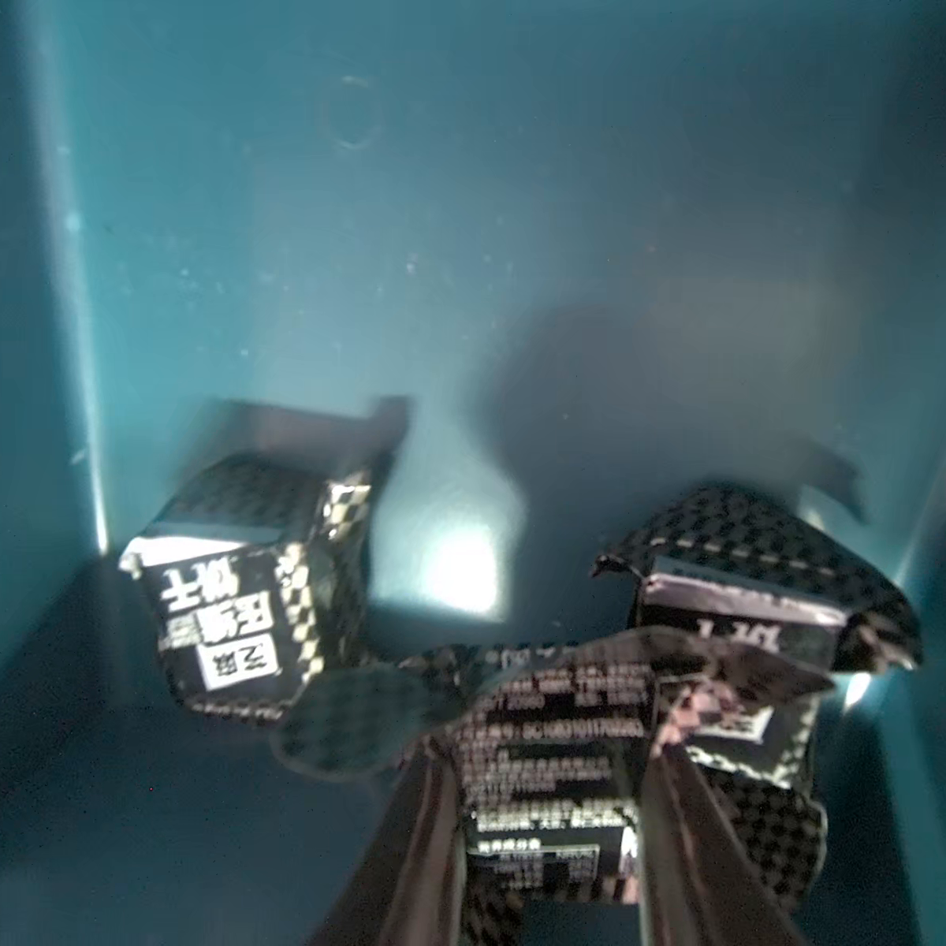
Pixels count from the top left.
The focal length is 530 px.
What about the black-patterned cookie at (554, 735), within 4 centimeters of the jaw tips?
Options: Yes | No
Yes
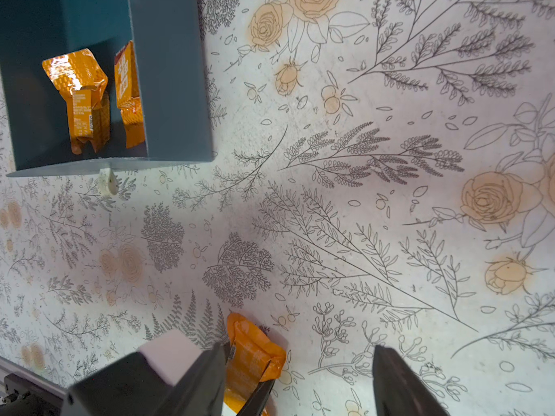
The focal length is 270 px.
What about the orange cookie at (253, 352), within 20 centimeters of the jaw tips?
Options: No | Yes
Yes
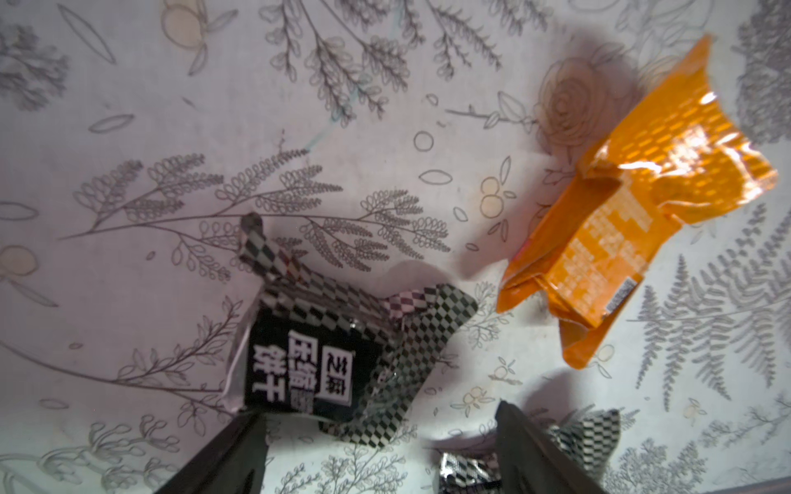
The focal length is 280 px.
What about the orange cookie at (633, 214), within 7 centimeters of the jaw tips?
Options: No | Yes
No
